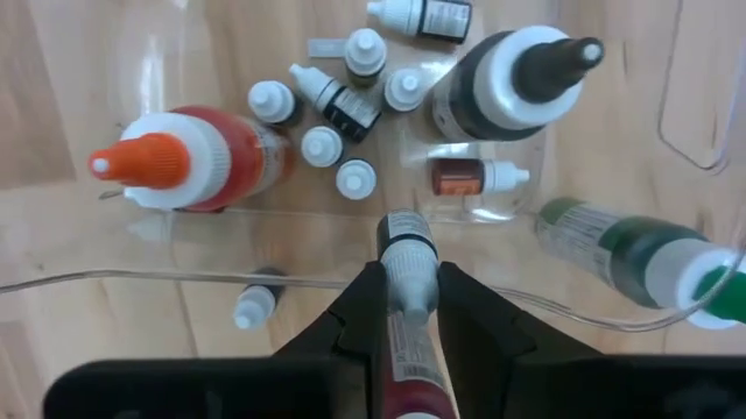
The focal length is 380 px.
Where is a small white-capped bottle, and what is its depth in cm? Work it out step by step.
Position in the image: (345, 108)
Opposite edges: (292, 65), (370, 130)
Size in the image = √((370 - 292)² + (130 - 65)²) = 102 px
Physical size ≈ 4.8 cm
Depth = focal length × physical size / size in the image = 380 × 4.8 / 102 = 17.9 cm
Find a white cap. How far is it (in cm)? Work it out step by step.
Position in the image: (322, 147)
Opposite edges: (306, 132), (335, 161)
Size in the image = √((335 - 306)² + (161 - 132)²) = 41 px
Physical size ≈ 1.7 cm
Depth = focal length × physical size / size in the image = 380 × 1.7 / 41 = 15.8 cm
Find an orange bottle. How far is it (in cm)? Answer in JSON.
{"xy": [195, 157], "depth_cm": 10.3}
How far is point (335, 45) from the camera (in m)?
0.192
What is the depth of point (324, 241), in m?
0.212
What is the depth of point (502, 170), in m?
0.188
